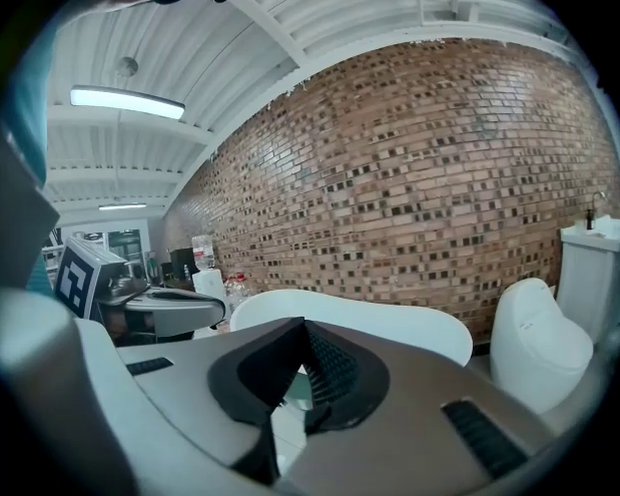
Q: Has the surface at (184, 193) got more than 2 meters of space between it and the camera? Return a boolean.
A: True
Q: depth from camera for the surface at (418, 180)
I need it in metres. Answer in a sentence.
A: The camera's distance to the surface at (418, 180) comes out to 0.76 meters.
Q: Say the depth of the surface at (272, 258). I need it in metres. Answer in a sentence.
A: The camera's distance to the surface at (272, 258) comes out to 1.42 meters.
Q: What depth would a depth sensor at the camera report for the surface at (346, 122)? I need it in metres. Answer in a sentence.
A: Looking through the camera, the surface at (346, 122) is about 0.89 meters away.
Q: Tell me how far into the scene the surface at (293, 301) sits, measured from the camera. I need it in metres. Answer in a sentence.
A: In this image, the depth of the surface at (293, 301) is roughly 1.21 meters.
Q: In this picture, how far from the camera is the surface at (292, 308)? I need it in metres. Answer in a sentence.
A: The distance between the lens and the surface at (292, 308) is 1.18 meters.
